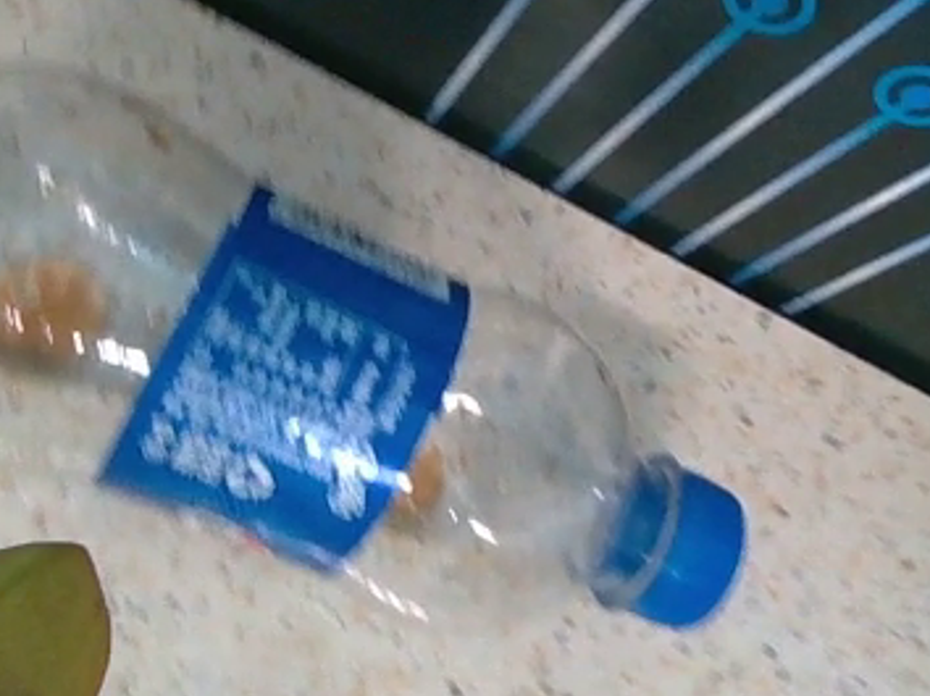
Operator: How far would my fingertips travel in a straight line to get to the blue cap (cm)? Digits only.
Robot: 10.6
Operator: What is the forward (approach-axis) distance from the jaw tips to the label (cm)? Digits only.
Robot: 5.6
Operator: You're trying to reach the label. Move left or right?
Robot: left
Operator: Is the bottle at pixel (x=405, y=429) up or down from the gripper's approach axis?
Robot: down
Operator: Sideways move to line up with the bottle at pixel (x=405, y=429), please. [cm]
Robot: 2.8 left
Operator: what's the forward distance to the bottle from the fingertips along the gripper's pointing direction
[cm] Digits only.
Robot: 6.0
